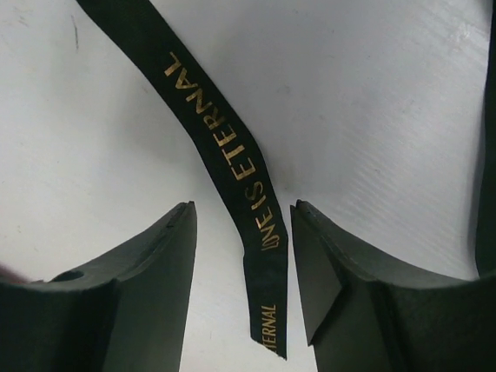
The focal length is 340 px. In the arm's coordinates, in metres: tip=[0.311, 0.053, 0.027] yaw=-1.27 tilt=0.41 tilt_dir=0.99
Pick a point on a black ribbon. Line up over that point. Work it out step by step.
Black ribbon: at (238, 149)
Going straight down, the gripper lands at: (249, 181)
Gap right in the image ≈ -0.005 m
Gap up in the image ≈ 0.016 m
Image right, in the arm's axes = (cos(yaw), sin(yaw)) = (cos(-1.27), sin(-1.27)) = (0.296, -0.955)
Image up, in the arm's axes = (-sin(yaw), cos(yaw)) = (0.955, 0.296)
Move = gap right * image right + gap up * image up = -0.005 * (0.296, -0.955) + 0.016 * (0.955, 0.296) = (0.014, 0.010) m
New position = tip + move = (0.311, 0.053) + (0.014, 0.010) = (0.325, 0.063) m
Length of the move = sqrt(0.014^2 + 0.010^2) = 0.017 m
Lined up already (within 0.02 m)? 0.017 < 0.02, so yes
